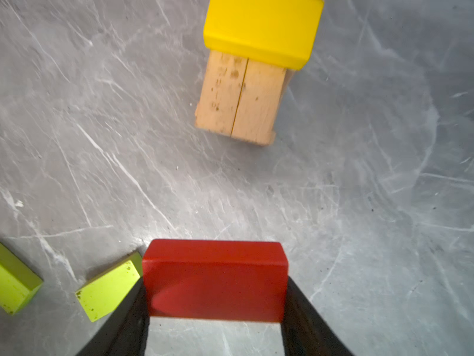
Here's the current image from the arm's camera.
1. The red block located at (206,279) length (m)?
0.060 metres
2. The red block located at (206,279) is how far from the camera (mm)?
84 millimetres
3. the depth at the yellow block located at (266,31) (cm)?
10.7 centimetres
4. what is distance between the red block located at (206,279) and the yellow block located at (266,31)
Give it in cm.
11.9 centimetres
